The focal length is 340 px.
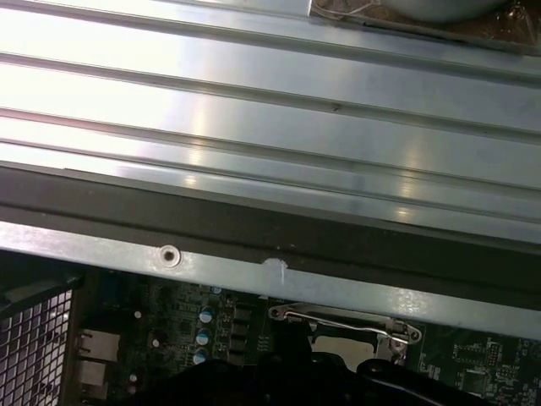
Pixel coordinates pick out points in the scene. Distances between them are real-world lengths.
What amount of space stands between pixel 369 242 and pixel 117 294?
0.205 metres

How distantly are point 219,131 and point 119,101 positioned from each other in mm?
77

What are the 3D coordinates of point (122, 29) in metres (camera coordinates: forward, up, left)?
(0.246, 0.132, 0.110)

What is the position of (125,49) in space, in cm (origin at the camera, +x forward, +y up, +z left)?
(24.6, 11.7, 10.8)

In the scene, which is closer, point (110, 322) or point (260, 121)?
point (110, 322)

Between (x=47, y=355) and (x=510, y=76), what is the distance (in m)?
0.351

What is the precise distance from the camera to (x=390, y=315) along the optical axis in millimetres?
74

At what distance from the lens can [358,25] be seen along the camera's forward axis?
0.799ft

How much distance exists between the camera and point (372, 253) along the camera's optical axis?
7.2 cm

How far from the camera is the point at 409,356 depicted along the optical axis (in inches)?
8.96

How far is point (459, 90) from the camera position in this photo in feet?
0.799

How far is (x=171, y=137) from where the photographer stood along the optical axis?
0.249 metres

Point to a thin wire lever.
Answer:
(338,317)

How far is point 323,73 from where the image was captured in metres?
0.246

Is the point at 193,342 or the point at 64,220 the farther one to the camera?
the point at 193,342

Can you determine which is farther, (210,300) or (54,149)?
(54,149)

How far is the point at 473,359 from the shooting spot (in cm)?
22.7
